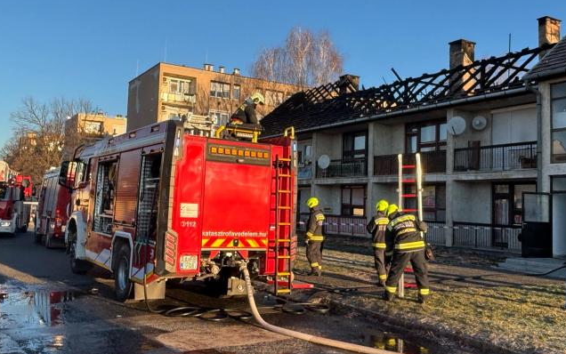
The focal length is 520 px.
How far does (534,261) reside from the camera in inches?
538

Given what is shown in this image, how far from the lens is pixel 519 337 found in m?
6.45

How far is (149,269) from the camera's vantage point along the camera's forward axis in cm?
793

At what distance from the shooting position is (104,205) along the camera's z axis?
10262mm

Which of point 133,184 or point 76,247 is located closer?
point 133,184

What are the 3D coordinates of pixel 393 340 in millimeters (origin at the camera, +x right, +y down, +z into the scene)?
(1487, 2188, 6898)

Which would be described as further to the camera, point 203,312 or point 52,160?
point 52,160

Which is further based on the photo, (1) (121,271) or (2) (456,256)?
(2) (456,256)

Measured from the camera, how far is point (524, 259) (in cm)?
1404

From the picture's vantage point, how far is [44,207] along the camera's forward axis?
19.5 meters

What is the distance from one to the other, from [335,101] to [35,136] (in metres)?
30.5

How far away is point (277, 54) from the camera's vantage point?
127ft

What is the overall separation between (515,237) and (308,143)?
45.6 feet

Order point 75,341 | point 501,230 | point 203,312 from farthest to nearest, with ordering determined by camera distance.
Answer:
point 501,230 → point 203,312 → point 75,341

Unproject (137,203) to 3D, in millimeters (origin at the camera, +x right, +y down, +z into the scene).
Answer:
(-2366, 425, 8488)

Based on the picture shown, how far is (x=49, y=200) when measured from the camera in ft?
62.3

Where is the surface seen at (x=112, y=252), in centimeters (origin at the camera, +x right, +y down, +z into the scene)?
(-306, 135, 939)

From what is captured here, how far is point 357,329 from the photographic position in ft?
24.6

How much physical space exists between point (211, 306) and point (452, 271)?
23.2 feet

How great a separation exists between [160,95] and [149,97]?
92.5 inches

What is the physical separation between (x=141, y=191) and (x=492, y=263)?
37.9ft

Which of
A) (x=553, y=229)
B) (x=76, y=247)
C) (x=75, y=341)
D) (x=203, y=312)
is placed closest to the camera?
(x=75, y=341)

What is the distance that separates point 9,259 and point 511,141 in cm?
1689
